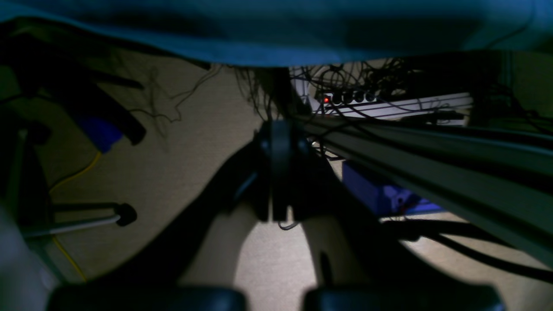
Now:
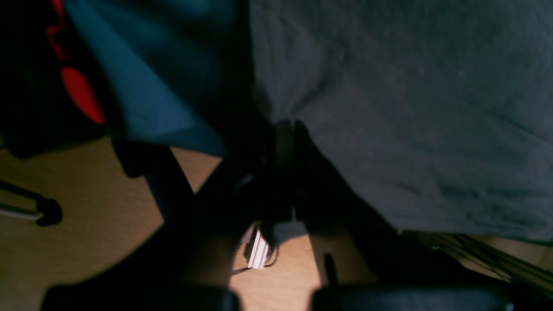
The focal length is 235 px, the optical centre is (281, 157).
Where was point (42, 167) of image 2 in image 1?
[107, 181]
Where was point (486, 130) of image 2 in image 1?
out of view
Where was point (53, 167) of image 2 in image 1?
[114, 178]
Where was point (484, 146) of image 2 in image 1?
out of view
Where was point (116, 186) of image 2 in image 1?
[165, 178]
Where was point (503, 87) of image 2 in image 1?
out of view
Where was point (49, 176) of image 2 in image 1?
[115, 186]
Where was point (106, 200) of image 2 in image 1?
[162, 192]
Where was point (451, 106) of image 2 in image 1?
out of view
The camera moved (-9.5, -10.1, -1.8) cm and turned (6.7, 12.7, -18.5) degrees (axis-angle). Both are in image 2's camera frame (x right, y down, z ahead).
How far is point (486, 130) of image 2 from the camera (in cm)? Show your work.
Match in image 1: out of view, so can't triangulate
Depth: about 17.6 cm
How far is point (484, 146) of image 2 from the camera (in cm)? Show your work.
Match in image 1: out of view, so can't triangulate
Depth: about 17.7 cm
